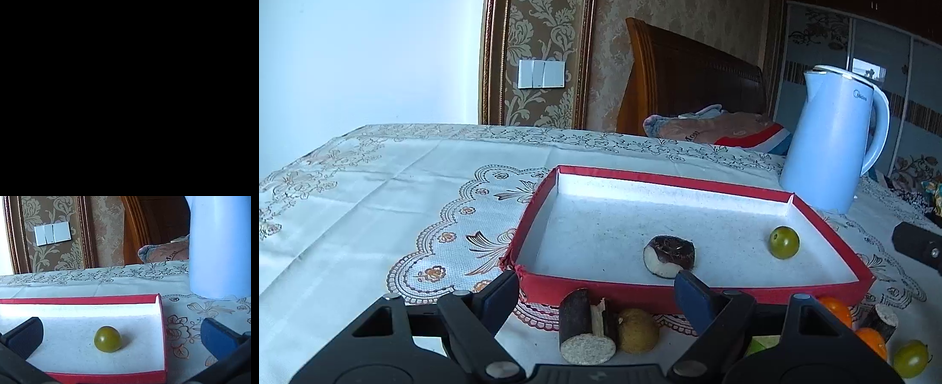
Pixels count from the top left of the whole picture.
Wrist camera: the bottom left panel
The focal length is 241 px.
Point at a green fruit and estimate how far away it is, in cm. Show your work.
Pixel: (108, 339)
Edge pixels: (93, 339), (122, 339)
Size in pixels = 122 - 93 = 29 px
Physical size ≈ 3.5 cm
Distance from the camera = focal length × physical size / size in pixels = 241 × 3.5 / 29 = 29.1 cm
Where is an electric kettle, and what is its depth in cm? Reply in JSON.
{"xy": [225, 237], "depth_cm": 39.5}
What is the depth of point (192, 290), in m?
0.458
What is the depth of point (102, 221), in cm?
131.1
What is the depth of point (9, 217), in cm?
94.1
